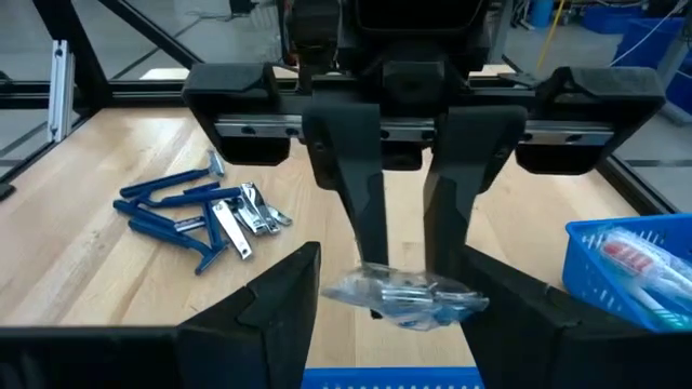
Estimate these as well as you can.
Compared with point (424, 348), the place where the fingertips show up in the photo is higher.
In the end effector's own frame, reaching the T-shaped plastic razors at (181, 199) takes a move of 0.193 m left, 0.080 m down and 0.257 m forward.
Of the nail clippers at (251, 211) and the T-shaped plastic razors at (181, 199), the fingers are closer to the nail clippers.
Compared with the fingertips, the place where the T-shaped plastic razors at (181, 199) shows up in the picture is higher.
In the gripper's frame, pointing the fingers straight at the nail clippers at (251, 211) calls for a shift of 0.112 m left and 0.087 m down.
